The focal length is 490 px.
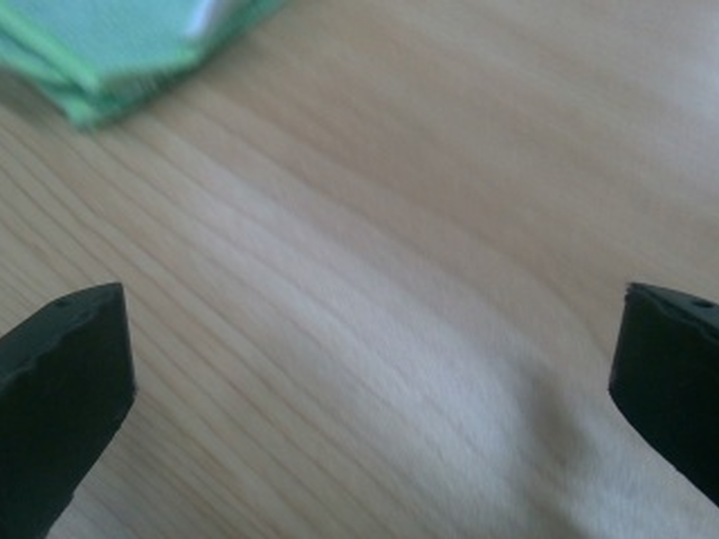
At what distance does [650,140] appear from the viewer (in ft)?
0.486

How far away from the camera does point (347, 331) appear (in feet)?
0.402

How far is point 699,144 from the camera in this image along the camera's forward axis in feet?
0.484

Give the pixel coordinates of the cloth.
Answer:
(97, 43)

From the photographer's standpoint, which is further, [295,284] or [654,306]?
[295,284]

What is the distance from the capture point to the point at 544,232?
135 millimetres

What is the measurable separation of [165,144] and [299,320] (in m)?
0.073

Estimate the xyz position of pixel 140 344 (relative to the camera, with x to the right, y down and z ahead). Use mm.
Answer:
(-56, 19, 120)

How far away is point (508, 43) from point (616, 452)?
129 millimetres

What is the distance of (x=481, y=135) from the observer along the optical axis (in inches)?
5.88

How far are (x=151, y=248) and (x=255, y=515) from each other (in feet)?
0.245

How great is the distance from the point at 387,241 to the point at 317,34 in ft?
0.279

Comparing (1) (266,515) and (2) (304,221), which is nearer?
(1) (266,515)

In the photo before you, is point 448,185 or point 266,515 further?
point 448,185

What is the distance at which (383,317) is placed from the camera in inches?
4.88

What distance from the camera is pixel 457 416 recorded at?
114 millimetres

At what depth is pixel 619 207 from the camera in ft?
0.454

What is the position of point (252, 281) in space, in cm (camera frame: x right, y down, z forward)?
(-2.8, 0.3, 12.8)
